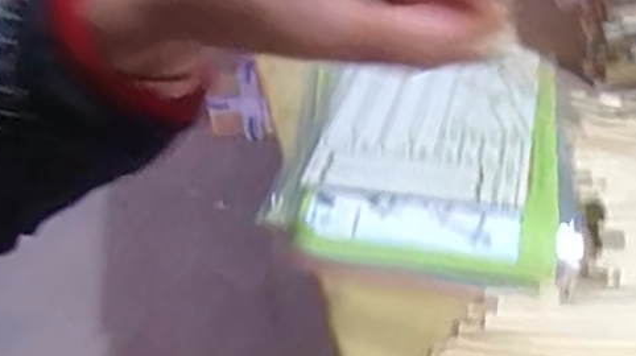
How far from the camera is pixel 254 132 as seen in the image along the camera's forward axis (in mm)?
1730

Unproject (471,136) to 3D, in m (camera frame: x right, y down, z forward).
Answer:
(0.097, -0.026, 0.462)

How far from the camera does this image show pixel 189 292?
1430 millimetres

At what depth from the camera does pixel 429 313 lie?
0.375 metres

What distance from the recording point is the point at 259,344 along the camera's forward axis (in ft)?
4.309

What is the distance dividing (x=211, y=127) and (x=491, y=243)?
1.427m

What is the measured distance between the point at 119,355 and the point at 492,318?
109.2 cm

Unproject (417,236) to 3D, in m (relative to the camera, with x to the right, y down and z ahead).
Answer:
(0.055, 0.032, 0.403)

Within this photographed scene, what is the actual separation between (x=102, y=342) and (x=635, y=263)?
3.770ft

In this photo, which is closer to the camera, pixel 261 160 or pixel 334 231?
pixel 334 231

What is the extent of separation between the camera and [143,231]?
60.70 inches

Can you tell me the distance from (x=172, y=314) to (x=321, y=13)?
1.222 m

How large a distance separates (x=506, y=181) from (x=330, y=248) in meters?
0.108

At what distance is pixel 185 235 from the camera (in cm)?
153.6

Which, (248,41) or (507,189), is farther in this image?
(507,189)

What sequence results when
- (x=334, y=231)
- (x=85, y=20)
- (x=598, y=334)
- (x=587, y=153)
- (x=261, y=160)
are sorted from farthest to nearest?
(x=261, y=160) → (x=587, y=153) → (x=334, y=231) → (x=598, y=334) → (x=85, y=20)

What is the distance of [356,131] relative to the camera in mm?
473

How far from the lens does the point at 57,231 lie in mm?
1516

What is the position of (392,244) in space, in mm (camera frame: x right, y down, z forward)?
(41, 37, 402)

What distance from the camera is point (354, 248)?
0.404 metres

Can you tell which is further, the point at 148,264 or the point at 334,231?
the point at 148,264

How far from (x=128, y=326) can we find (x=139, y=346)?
0.057 meters

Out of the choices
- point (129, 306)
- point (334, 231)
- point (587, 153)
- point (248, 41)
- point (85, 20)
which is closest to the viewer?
point (248, 41)
